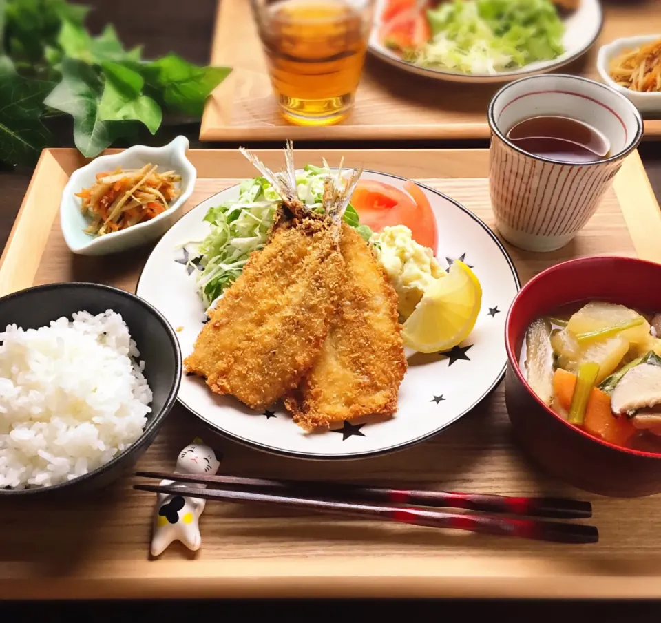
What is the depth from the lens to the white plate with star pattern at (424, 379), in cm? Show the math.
Edges: (135, 288), (519, 286)
True size across the view ≈ 21.8 cm
Size in the image = √((519 − 135)² + (288 − 286)²) = 384 px
Focal length ≈ 720 px
Distance from the camera = focal length × true size ÷ size in the image = 720 × 21.8 ÷ 384 = 40.9 cm
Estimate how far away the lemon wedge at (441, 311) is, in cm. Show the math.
Edges: (469, 267), (413, 350)
True size across the view ≈ 5.8 cm
Size in the image = √((469 − 413)² + (350 − 267)²) = 100 px
Distance from the camera = focal length × true size ÷ size in the image = 720 × 5.8 ÷ 100 = 41.8 cm
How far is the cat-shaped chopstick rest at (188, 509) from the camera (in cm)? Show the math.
Edges: (185, 446), (159, 555)
True size across the view ≈ 5.5 cm
Size in the image = √((185 − 159)² + (555 − 446)²) = 112 px
Distance from the camera = focal length × true size ÷ size in the image = 720 × 5.5 ÷ 112 = 35.4 cm
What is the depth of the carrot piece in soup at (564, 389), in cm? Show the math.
Edges: (571, 372), (562, 408)
True size across the view ≈ 1.8 cm
Size in the image = √((571 − 562)² + (408 − 372)²) = 37 px
Distance from the camera = focal length × true size ÷ size in the image = 720 × 1.8 ÷ 37 = 35.0 cm
